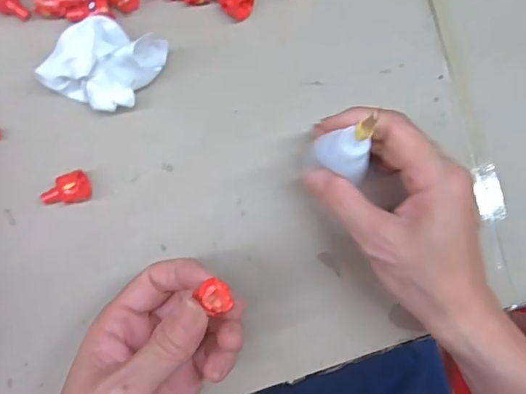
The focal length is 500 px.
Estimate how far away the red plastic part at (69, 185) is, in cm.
28.0
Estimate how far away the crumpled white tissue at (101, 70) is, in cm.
27.5
